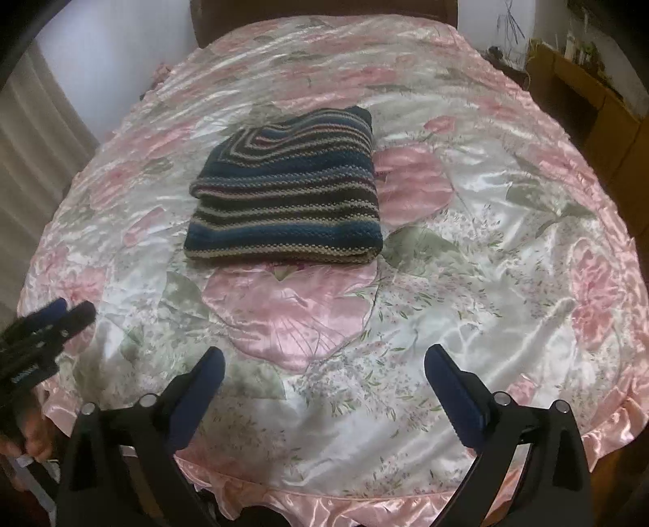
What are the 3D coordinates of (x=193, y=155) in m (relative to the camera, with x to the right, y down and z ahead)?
(-0.298, -0.275, 0.464)

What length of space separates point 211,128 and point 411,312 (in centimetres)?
62.6

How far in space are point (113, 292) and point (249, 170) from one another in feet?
1.005

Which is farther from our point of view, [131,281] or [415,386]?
[131,281]

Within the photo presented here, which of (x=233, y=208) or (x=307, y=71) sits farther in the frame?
(x=307, y=71)

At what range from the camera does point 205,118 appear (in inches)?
21.24

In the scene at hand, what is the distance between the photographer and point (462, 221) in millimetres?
282

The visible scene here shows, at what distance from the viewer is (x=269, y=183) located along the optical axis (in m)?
0.303

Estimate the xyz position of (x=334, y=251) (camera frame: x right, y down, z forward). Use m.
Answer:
(0.011, -0.026, 0.271)

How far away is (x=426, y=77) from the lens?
50.7cm

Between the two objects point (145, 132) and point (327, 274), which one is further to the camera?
point (145, 132)

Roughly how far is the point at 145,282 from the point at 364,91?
63.6cm

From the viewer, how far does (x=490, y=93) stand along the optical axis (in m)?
0.458

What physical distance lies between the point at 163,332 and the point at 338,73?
812 millimetres

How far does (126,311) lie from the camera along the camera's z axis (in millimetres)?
289

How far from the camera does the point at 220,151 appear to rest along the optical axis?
323mm

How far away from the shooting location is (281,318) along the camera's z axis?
267 mm

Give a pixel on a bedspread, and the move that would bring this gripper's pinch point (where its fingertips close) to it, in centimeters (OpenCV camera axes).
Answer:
[486, 243], offset (20.6, -7.7, 13.6)
